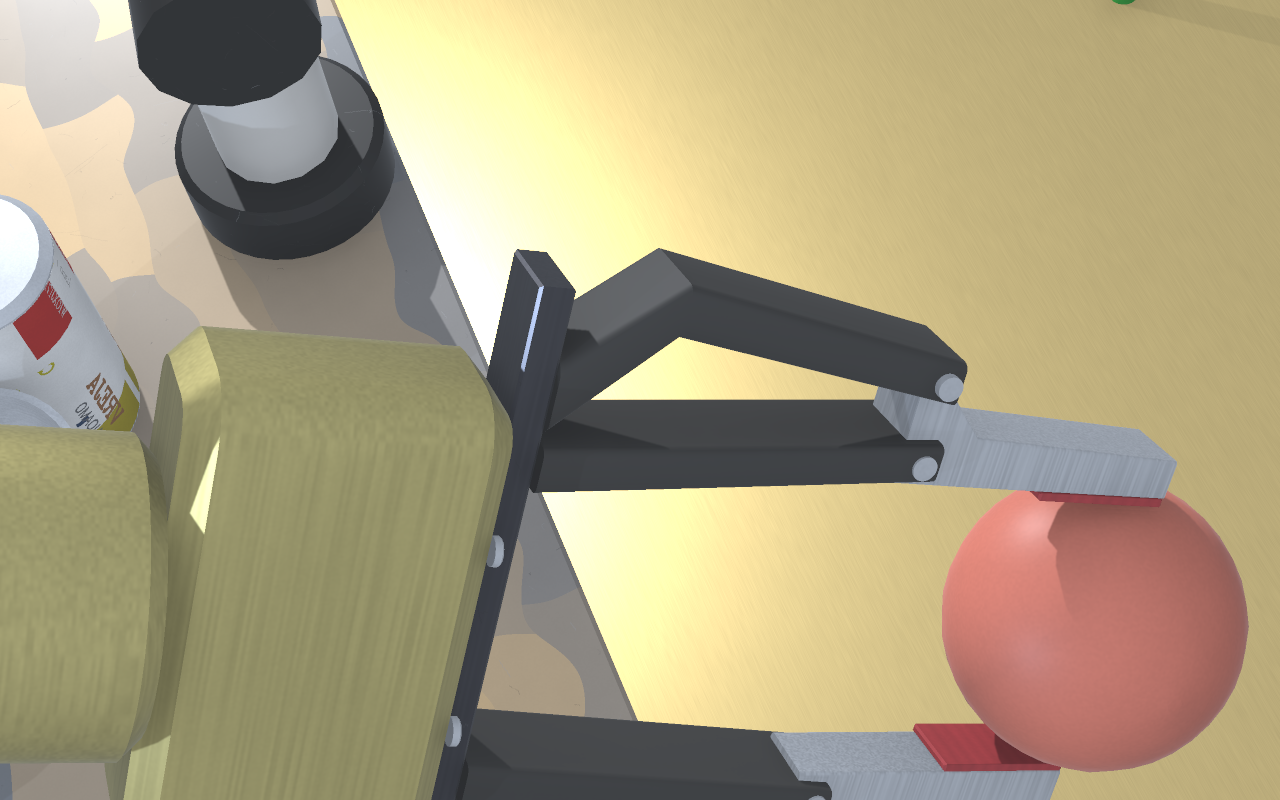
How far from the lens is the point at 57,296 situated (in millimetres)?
754

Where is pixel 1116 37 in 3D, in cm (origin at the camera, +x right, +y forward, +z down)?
(44.3, 185.0, -33.7)

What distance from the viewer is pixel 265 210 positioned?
0.85 meters

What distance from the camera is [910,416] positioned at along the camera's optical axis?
33.5 centimetres

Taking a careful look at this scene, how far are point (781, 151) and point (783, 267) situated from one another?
0.410 feet

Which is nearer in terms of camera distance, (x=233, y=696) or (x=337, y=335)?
(x=233, y=696)

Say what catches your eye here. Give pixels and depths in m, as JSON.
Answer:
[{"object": "ball", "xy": [1094, 628], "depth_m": 0.351}]

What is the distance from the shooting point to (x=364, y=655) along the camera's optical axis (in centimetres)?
30.8

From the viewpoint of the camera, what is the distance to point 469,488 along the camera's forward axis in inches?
11.83

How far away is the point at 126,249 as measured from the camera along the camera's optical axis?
89.1 centimetres

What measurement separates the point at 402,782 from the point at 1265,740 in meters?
1.32

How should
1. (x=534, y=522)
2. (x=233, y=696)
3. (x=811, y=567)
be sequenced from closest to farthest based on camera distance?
1. (x=233, y=696)
2. (x=534, y=522)
3. (x=811, y=567)

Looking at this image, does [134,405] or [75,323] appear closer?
[75,323]

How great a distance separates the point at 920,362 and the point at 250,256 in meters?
0.60

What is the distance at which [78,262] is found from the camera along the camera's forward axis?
88.9 cm

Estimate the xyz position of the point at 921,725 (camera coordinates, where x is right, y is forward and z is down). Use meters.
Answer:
(0.054, 0.384, 0.063)

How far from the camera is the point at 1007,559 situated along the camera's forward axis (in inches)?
14.25

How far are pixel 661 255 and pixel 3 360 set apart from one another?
1.630 ft
